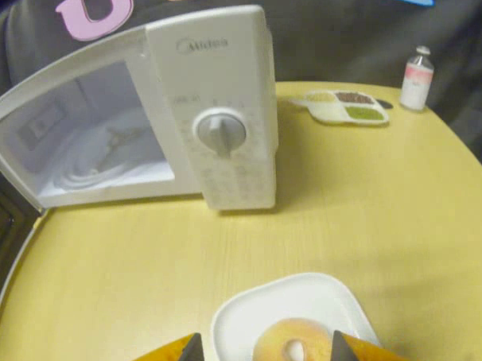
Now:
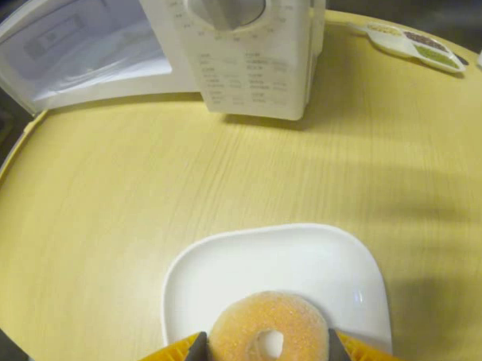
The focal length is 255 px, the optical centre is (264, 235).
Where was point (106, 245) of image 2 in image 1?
[152, 318]
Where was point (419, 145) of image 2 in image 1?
[363, 202]
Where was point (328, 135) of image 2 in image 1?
[296, 213]
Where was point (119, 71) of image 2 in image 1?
[124, 175]
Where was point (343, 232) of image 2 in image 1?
[323, 278]
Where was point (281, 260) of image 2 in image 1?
[288, 305]
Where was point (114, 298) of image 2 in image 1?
hidden
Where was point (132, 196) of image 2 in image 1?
[165, 279]
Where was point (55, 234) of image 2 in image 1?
[98, 315]
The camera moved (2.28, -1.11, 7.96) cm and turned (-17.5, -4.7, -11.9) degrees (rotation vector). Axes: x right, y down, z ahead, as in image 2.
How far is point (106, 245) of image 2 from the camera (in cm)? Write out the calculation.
In image 1: (152, 318)
Lens distortion: too large to triangulate
Depth by eye ~ 18.1 cm
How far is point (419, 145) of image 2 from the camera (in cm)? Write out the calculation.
In image 1: (363, 202)
Lens distortion: too large to triangulate
Depth by eye ~ 18.3 cm
